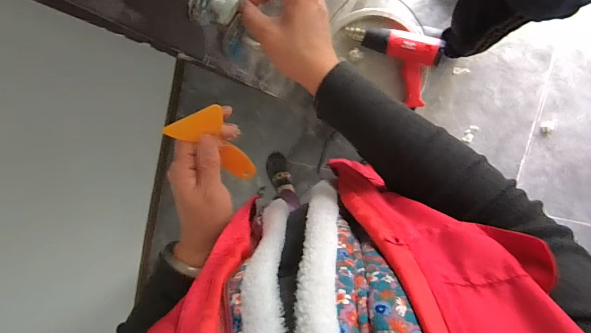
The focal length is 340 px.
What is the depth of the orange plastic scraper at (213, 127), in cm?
37.0
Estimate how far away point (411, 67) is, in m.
1.047
